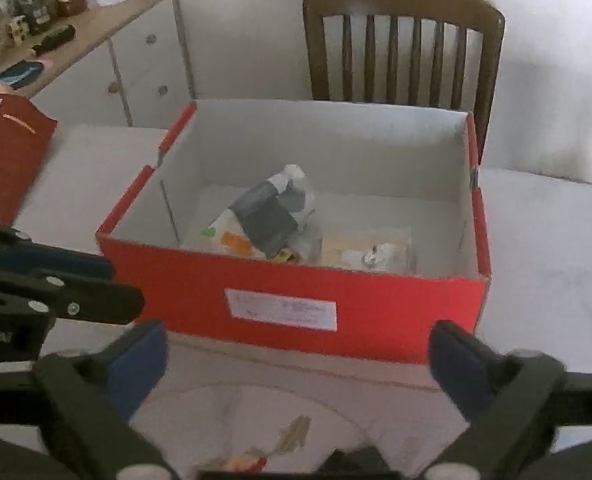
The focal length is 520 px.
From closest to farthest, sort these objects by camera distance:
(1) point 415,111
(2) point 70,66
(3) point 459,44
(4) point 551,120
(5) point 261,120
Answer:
1. (1) point 415,111
2. (5) point 261,120
3. (2) point 70,66
4. (3) point 459,44
5. (4) point 551,120

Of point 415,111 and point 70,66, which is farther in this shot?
point 70,66

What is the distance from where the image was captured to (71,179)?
2.033ft

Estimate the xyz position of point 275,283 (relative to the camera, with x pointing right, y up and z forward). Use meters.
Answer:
(-0.014, -0.029, 0.353)

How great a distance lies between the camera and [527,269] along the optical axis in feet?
1.50

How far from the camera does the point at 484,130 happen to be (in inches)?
44.41

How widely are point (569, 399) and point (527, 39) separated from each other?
1.18 metres

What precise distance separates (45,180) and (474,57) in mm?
901

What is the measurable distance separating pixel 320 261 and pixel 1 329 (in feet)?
1.08

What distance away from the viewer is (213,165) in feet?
1.85

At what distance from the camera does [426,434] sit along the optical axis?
35.1cm

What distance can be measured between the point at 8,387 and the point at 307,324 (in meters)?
0.31

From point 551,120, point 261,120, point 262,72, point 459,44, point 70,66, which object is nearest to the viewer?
point 261,120

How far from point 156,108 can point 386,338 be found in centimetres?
100.6

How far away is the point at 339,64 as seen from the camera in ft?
3.95

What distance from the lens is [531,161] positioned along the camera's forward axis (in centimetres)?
126.0

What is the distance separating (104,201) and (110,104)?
527mm

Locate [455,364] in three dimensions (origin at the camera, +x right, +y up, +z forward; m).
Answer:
(0.036, -0.029, 0.114)

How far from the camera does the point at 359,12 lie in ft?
3.55

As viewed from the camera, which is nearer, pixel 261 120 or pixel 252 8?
pixel 261 120

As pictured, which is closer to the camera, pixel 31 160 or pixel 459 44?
pixel 31 160

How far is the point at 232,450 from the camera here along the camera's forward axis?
1.163ft

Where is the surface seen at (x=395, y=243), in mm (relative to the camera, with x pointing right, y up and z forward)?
(88, -4, 457)
